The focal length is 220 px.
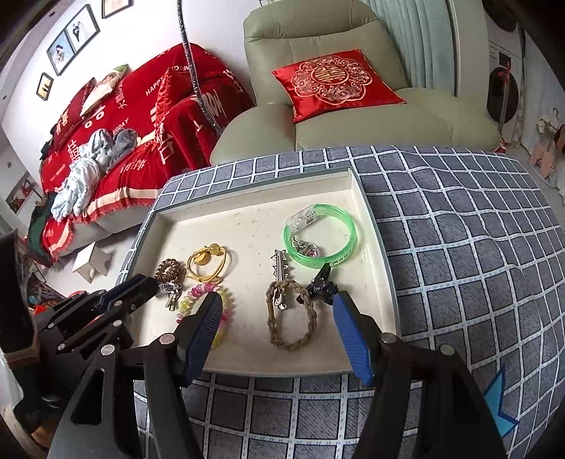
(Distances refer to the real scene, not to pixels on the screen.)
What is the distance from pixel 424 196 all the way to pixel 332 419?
0.26m

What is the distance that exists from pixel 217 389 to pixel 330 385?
0.328 feet

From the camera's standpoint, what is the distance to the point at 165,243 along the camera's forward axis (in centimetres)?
29.1

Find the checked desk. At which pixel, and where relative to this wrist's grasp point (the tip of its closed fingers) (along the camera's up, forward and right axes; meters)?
(458, 247), offset (0.030, 0.042, 0.193)

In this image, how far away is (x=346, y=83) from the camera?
58.7 centimetres

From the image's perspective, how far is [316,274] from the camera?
20.2 centimetres

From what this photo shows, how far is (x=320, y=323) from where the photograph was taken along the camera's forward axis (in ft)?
0.57

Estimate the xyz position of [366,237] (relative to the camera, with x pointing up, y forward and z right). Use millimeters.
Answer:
(4, 207, 91)

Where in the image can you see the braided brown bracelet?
[291,314]

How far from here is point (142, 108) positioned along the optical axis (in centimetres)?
104.2

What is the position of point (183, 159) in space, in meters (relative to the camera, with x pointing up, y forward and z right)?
(0.322, 0.754, -0.366)

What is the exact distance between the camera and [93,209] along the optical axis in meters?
0.92

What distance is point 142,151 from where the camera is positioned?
93.7cm

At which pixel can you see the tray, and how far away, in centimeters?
[367,213], 19.8 centimeters

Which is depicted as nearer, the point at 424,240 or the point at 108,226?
the point at 424,240

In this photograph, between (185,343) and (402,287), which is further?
(402,287)

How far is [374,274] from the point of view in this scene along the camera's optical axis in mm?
183

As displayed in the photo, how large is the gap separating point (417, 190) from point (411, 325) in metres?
0.17

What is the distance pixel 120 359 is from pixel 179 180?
1.296ft

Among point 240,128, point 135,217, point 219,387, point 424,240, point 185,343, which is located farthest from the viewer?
point 135,217
